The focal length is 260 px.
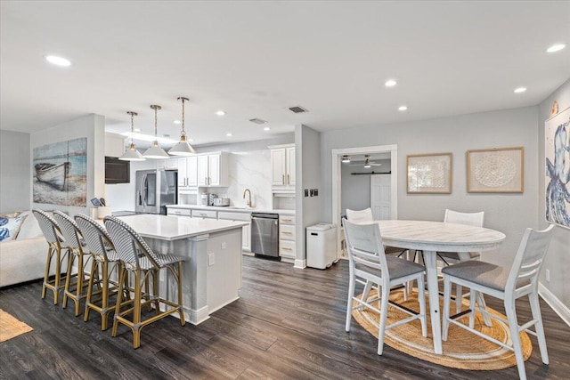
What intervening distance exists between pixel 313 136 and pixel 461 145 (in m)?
2.28

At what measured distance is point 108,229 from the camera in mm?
2254

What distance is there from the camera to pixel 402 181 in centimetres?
427

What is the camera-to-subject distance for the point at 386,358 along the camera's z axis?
205 centimetres

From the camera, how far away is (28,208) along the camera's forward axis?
17.1 ft

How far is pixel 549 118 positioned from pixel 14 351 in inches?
224

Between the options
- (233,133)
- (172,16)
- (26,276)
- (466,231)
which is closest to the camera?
(172,16)

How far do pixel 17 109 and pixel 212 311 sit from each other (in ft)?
12.5

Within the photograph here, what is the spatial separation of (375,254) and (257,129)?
3333mm

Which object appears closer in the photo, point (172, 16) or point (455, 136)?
point (172, 16)

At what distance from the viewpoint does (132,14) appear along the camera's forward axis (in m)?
1.61

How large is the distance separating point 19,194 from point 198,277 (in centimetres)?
499

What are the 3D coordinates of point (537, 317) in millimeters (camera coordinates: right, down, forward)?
(1861, 939, 1946)

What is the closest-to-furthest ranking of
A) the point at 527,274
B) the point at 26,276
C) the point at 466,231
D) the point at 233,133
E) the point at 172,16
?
the point at 172,16, the point at 527,274, the point at 466,231, the point at 26,276, the point at 233,133

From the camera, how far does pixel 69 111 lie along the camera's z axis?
3691mm

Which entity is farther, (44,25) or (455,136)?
(455,136)

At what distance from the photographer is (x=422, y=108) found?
3506 mm

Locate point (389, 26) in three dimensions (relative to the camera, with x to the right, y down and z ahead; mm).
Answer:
(691, -1082, 1744)

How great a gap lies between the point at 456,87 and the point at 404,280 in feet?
6.91

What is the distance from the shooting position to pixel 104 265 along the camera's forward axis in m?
2.50

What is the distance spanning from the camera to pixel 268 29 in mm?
1780

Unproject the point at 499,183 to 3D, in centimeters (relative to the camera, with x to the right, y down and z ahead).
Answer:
(294, -9, 362)

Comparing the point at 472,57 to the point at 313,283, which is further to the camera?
the point at 313,283
